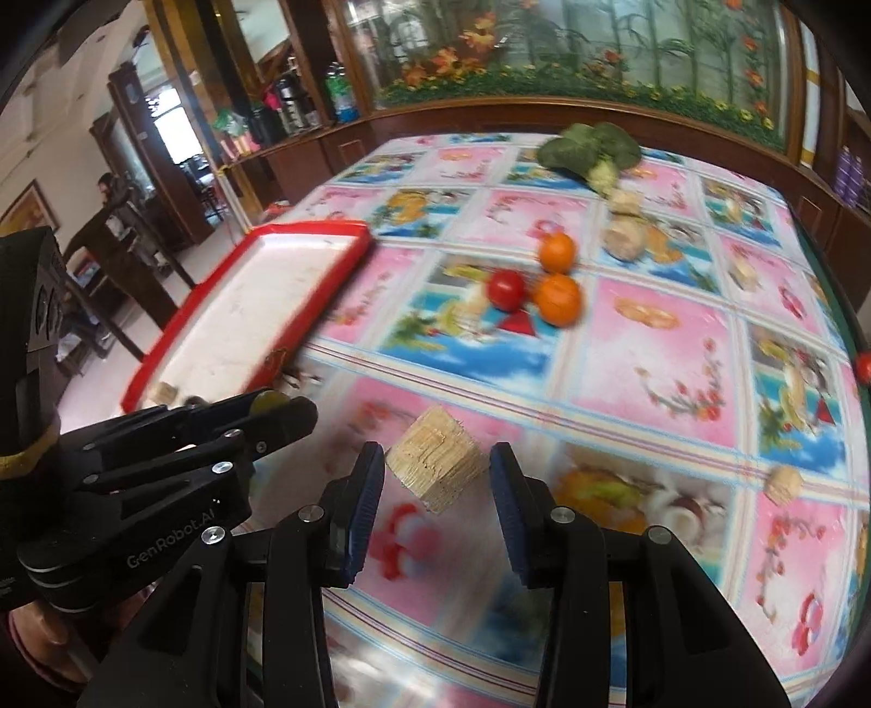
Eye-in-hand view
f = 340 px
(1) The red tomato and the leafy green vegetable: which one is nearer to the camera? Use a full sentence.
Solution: Checking the red tomato against the leafy green vegetable, the one with less depth is the red tomato.
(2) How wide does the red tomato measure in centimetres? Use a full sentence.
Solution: The red tomato has a width of 3.0 centimetres.
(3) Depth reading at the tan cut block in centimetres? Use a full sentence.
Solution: The tan cut block appears at a camera distance of 11.1 centimetres.
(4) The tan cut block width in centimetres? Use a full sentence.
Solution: The breadth of the tan cut block is about 2.9 centimetres.
